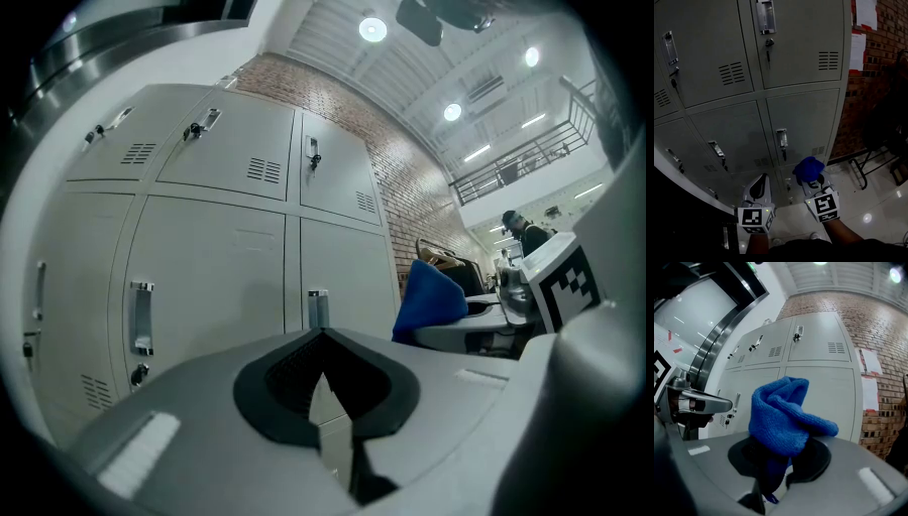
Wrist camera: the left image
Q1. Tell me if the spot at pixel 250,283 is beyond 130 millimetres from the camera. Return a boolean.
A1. True

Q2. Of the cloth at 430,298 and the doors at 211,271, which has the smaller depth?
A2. cloth

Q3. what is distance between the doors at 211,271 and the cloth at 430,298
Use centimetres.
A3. 28.8

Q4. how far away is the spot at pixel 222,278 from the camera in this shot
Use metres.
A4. 0.209

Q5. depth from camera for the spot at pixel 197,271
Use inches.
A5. 7.6

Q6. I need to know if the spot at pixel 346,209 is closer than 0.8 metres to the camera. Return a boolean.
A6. True

